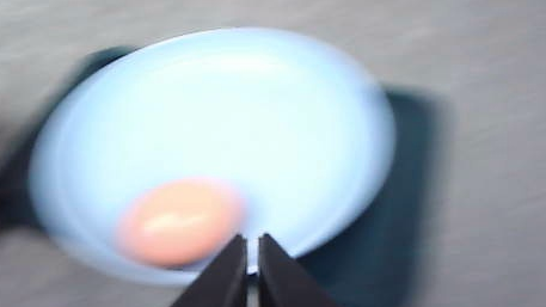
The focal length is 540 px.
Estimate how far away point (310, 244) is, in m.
0.270
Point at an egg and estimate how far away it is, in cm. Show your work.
Position in the image: (181, 222)
Edge pixels: (163, 184), (194, 260)
Span in pixels = √((194 - 163)² + (260 - 184)²) = 82 px
Real span ≈ 4.3 cm
Depth = focal length · real span / span in pixels = 540 · 4.3 / 82 = 28.3 cm
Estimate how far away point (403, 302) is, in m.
0.280
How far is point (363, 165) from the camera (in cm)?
30.2
